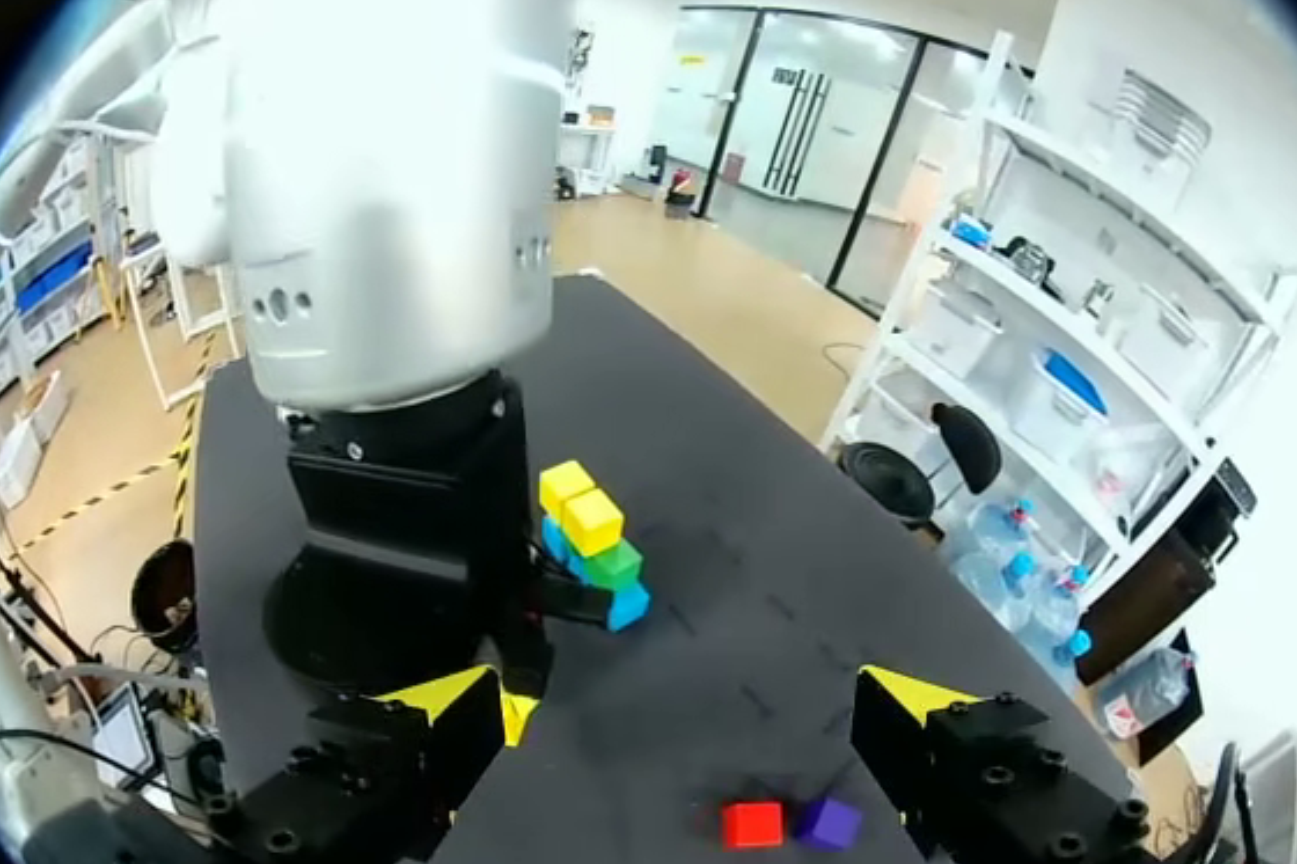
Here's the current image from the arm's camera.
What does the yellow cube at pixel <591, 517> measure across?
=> 1.6 in.
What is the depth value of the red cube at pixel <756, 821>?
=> 10.3 in.
